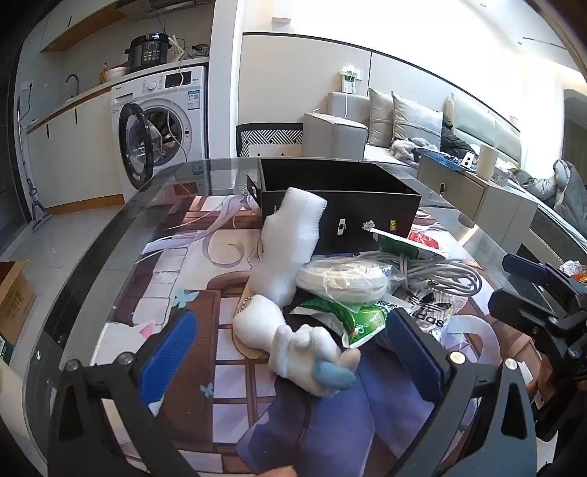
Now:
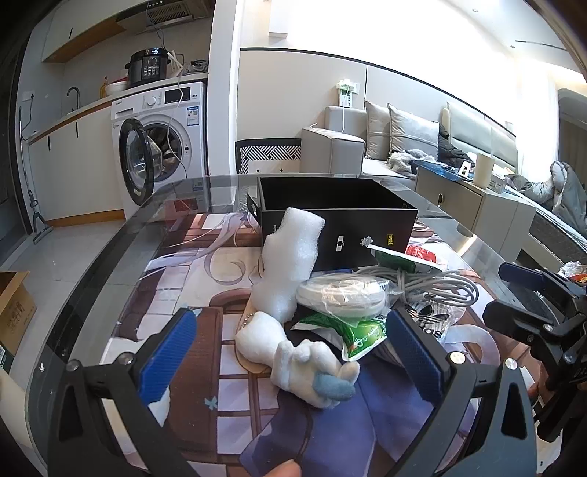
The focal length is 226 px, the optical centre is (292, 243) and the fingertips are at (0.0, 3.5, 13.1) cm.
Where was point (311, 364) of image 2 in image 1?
[310, 350]
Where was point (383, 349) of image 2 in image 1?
[385, 337]
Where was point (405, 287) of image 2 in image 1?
[407, 273]
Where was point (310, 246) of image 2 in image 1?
[311, 228]
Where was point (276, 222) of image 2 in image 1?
[276, 203]
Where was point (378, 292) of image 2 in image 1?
[380, 277]
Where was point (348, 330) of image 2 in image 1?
[349, 316]
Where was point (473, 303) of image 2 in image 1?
[475, 293]
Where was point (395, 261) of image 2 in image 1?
[397, 246]
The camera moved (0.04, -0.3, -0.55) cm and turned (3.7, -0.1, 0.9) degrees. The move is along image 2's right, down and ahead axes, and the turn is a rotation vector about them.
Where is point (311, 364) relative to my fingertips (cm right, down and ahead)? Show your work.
Match in image 1: (310, 350)
Lens distortion: too large to triangulate
Depth ≈ 12.1 cm
Right of the camera ≈ 1.1 cm
Down from the camera ≈ 7.2 cm
Offset = (right, down, depth) - fingertips = (1.1, 7.2, 12.1) - (0.0, 3.5, 13.1) = (1.1, 3.7, -1.0) cm
Would closing now pinch that exact spot? no
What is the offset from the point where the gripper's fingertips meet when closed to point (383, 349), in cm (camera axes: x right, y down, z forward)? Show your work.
Match in image 1: (385, 337)
Lens distortion: too large to triangulate
Depth ≈ 14.5 cm
Right of the camera ≈ 6.8 cm
Down from the camera ≈ 7.9 cm
Offset = (right, down, depth) - fingertips = (6.8, 7.9, 14.5) - (0.0, 3.5, 13.1) = (6.8, 4.4, 1.4) cm
Would closing now pinch that exact spot? no
